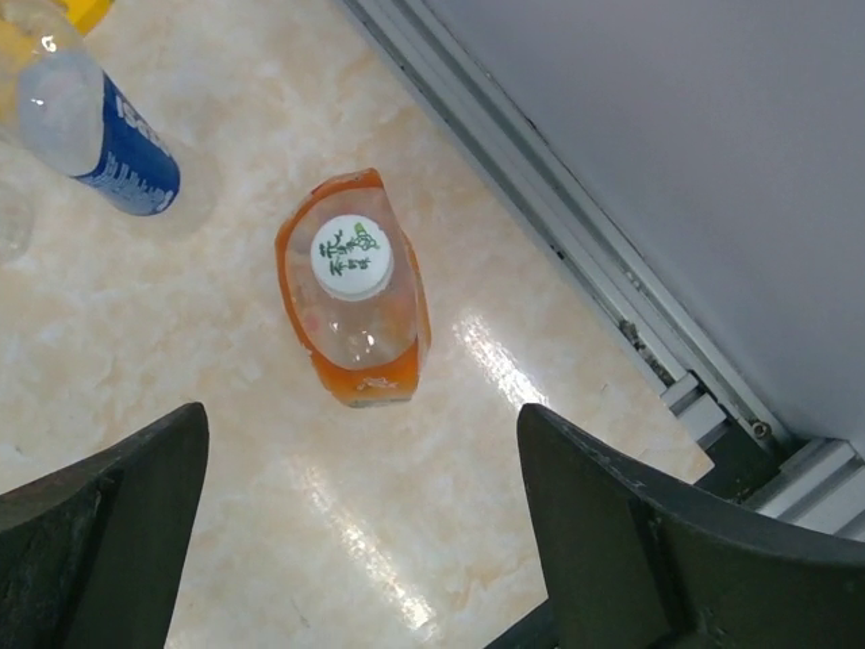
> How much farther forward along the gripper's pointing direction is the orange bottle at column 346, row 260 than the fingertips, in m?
0.07 m forward.
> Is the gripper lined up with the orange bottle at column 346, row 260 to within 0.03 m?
yes
